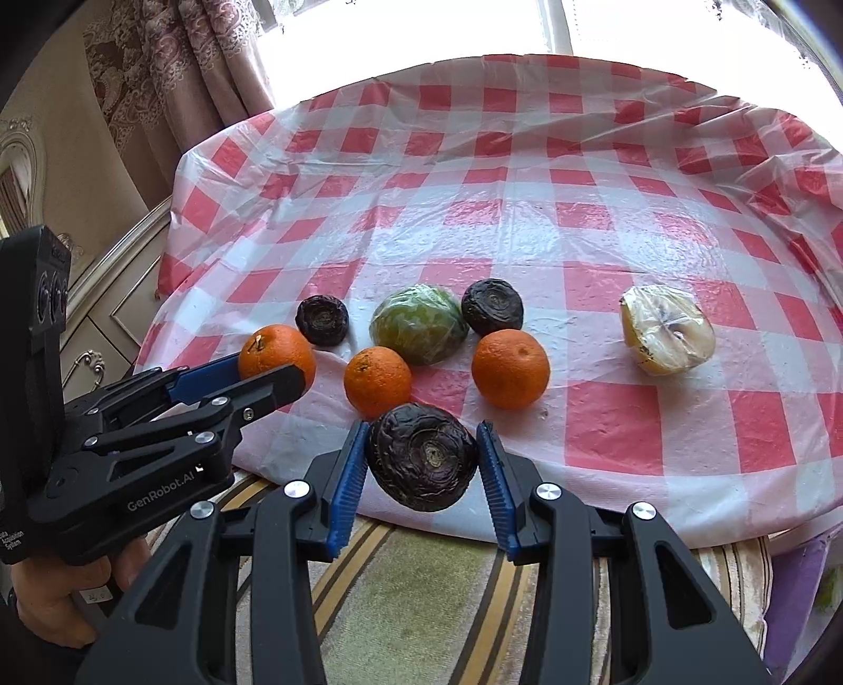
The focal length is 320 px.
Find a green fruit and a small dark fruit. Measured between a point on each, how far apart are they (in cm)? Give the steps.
Green fruit: pixel (420, 322), depth ~ 18.6 cm
Small dark fruit: pixel (420, 452), depth ~ 10.8 cm
Difference across the image ~ 5.1 cm
Depth difference = 18.6 - 10.8 = 7.8 cm
Straight-line distance = sqrt(difference across the image**2 + depth difference**2) = sqrt(5.1**2 + 7.8**2) = 9.3 cm
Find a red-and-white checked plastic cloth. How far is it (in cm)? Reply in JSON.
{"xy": [572, 179], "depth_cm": 33.2}
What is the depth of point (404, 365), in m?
0.177
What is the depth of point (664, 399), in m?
0.146
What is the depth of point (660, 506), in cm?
11.0
